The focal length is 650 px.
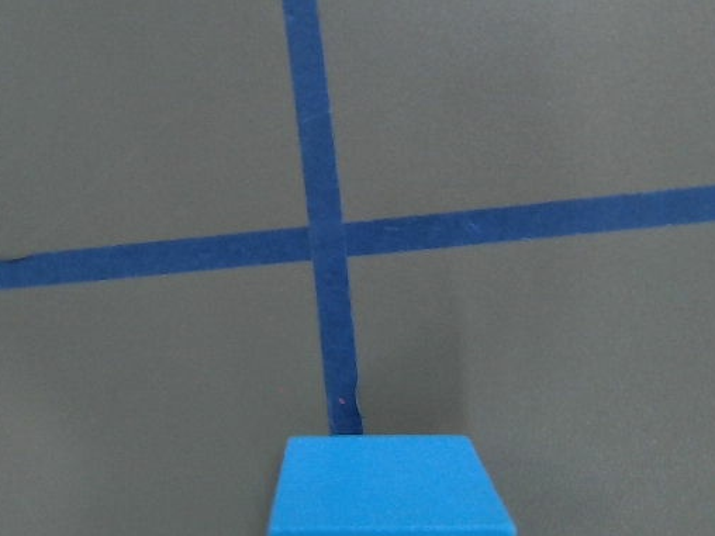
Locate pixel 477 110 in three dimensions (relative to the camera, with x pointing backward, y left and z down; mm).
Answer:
(-186, -34, -45)

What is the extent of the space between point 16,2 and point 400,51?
116mm

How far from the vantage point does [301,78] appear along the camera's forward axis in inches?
7.35

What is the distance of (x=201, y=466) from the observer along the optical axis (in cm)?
19.6

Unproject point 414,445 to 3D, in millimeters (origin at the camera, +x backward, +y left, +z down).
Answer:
(-162, -14, 44)

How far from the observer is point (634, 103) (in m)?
0.18

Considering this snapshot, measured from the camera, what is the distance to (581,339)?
7.47 inches

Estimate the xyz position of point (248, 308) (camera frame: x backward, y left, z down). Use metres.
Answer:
(-0.192, 0.032, 0.012)

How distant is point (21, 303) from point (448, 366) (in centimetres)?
13.0

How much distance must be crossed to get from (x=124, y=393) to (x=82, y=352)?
0.059 feet

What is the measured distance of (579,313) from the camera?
18.9cm

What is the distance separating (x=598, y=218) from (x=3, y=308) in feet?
0.59

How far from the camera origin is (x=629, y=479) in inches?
7.58

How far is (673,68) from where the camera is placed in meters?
0.18

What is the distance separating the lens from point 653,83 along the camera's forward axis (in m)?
0.18

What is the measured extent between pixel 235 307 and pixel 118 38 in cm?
8.7

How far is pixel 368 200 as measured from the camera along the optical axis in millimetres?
189
